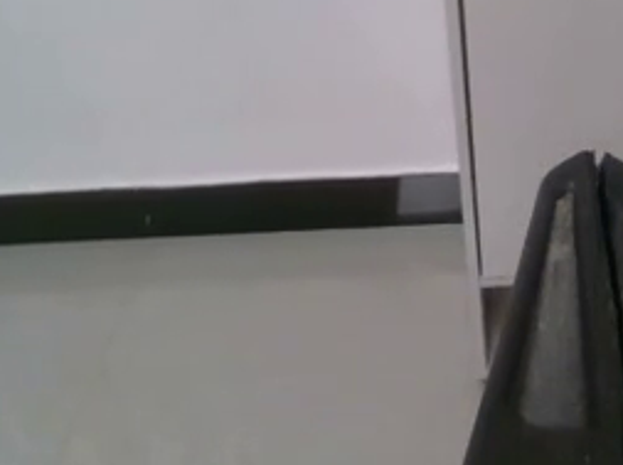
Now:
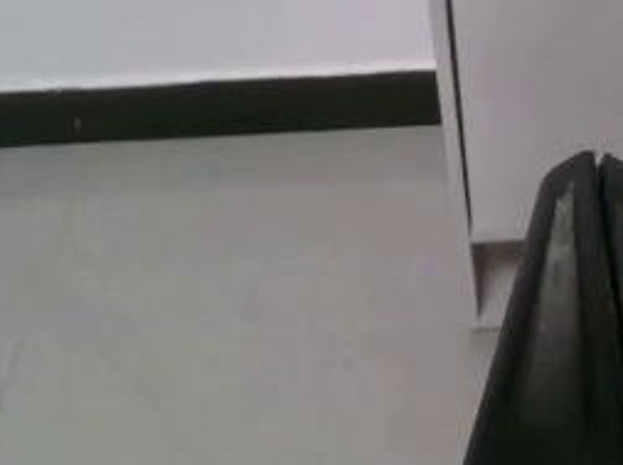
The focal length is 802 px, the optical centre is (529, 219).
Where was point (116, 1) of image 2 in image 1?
[195, 112]
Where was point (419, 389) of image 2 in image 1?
[437, 429]
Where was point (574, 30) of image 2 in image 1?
[562, 99]
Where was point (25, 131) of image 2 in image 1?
[104, 224]
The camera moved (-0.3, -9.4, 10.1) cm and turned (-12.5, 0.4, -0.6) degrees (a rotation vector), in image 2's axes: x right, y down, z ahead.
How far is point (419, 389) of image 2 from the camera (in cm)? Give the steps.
Match in image 1: (437, 429)
Lens distortion: small
Corrected for the turn = (437, 429) rotated by (12.5, -0.4, 0.6) degrees = (433, 249)
Shift in y = 249 - 389 = -140 px
Pixels from centre = 249 - 219 = 30 px
Depth = (focal length * move down - pixels from centre * move ahead) / shift = (802 * (-9.4) - 30 * 10.1) / (-140) = (-7538.8 - 303) / (-140) = -7841.8 / (-140) = 56.0 cm
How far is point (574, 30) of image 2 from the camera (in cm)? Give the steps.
Match in image 1: (562, 99)
Lens distortion: small
Corrected for the turn = (562, 99) rotated by (12.5, -0.4, 0.6) degrees = (560, -89)
Shift in y = -89 - 30 = -119 px
Pixels from centre = -89 - 219 = -308 px
Depth = (focal length * move down - pixels from centre * move ahead) / shift = (802 * (-9.4) - (-308) * 10.1) / (-119) = (-7538.8 - (-3110.8)) / (-119) = -4428 / (-119) = 37.2 cm
